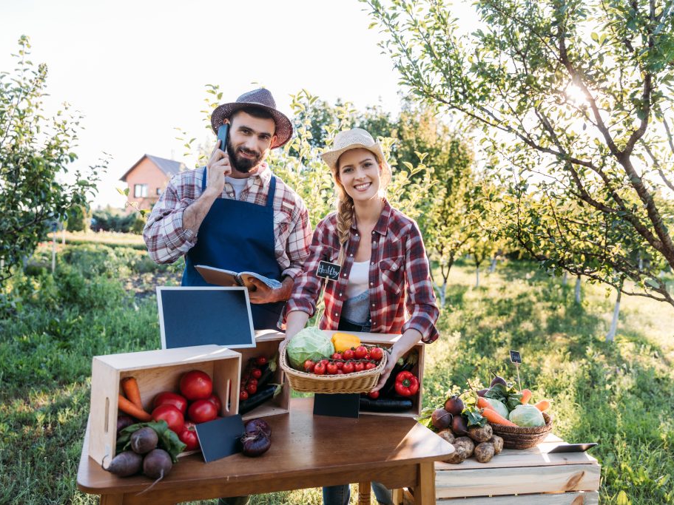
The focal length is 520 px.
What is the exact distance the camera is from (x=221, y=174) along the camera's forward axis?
266 centimetres

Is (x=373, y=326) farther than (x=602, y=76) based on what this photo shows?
No

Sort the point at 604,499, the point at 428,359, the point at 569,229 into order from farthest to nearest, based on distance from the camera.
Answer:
1. the point at 428,359
2. the point at 569,229
3. the point at 604,499

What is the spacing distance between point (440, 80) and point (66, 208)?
4105 mm

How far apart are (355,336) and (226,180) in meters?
1.15

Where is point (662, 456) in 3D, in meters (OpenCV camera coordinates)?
(2.96, 1.86, 4.62)

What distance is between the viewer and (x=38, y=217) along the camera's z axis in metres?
5.60

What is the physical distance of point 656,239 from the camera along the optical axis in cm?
404

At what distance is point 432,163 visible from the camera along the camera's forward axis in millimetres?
13022

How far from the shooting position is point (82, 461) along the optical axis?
6.07 ft

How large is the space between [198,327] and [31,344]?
5796 millimetres

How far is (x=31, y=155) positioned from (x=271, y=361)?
4.33 metres

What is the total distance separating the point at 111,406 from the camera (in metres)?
1.76

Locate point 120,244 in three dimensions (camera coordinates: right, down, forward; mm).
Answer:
(-7622, -288, 18585)

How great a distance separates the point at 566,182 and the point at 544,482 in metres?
2.73

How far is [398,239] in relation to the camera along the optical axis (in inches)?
110

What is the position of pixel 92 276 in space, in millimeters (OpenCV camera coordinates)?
(-5090, 494, 10999)

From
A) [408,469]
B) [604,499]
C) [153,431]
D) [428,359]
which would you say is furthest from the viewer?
[428,359]

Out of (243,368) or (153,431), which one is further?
(243,368)

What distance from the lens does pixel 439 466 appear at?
2.65 meters

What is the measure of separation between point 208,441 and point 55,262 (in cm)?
1098

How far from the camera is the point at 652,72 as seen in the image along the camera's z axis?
3.34 meters

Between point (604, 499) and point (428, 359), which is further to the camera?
point (428, 359)
